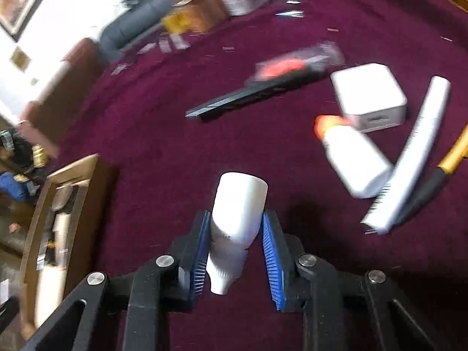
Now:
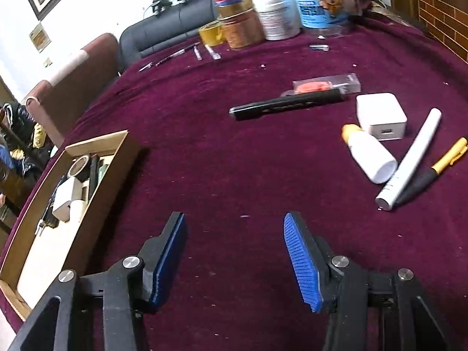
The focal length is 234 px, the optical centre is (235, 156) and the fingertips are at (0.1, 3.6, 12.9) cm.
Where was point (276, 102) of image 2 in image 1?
[238, 96]
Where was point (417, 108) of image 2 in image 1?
[416, 77]
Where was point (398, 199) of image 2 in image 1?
[398, 218]
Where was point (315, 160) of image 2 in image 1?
[289, 168]
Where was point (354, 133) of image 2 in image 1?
[332, 128]
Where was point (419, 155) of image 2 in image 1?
[421, 150]
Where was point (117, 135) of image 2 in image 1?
[89, 159]
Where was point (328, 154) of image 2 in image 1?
[303, 158]
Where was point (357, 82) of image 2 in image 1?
[335, 52]
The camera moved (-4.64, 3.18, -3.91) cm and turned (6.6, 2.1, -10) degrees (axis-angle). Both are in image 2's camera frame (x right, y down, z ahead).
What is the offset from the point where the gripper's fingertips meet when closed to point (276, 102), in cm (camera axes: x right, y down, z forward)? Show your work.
In image 1: (238, 96)
Lens distortion: small
Corrected for the turn = (238, 96) rotated by (-6.6, -2.1, 10) degrees = (237, 125)
Parallax in x = 237 - 276 = -39 px
Pixels from centre = 237 - 235 = 2 px
Depth = (focal length · move right - pixels from centre · move ahead) / parallax = (234 · (-4.64) - 2 · (-3.91)) / (-39) = (-1085.76 - (-7.82)) / (-39) = -1077.94 / (-39) = 27.6 cm
Right of the camera ≈ 5.1 cm
Down from the camera ≈ -6.6 cm
From the fingertips = (right, down, depth) - fingertips = (5.1, -6.6, 27.6) - (0.1, 3.6, 12.9) = (5.0, -10.2, 14.7) cm
Between the fingers? no
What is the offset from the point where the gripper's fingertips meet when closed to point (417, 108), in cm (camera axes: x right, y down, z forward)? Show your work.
In image 1: (416, 77)
Lens distortion: too large to triangulate
Depth ≈ 20.6 cm
Right of the camera ≈ 21.4 cm
Down from the camera ≈ -5.6 cm
From the fingertips = (right, down, depth) - fingertips = (21.4, -5.6, 20.6) - (0.1, 3.6, 12.9) = (21.3, -9.2, 7.7) cm
Between the fingers? no
